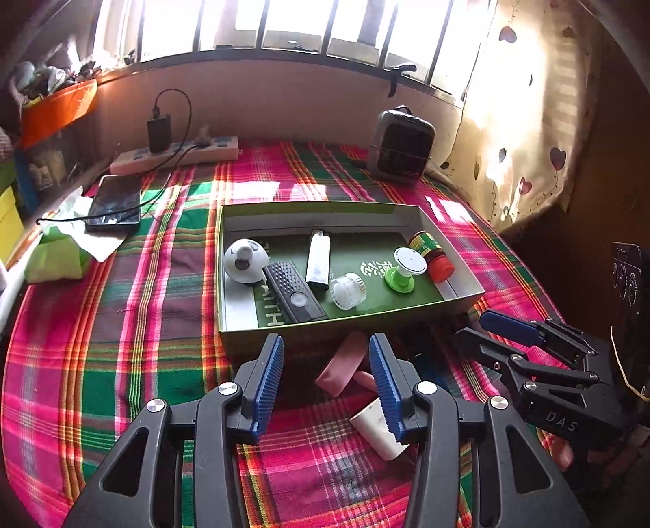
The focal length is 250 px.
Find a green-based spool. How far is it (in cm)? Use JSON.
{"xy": [406, 268], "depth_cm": 21.9}
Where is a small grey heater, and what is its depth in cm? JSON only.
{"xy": [402, 146], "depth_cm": 39.1}
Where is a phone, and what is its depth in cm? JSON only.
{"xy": [116, 203], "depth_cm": 23.2}
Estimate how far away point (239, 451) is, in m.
0.12
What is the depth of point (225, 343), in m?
0.15
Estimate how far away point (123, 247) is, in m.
0.21
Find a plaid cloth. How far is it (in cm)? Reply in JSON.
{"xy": [122, 325], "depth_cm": 15.8}
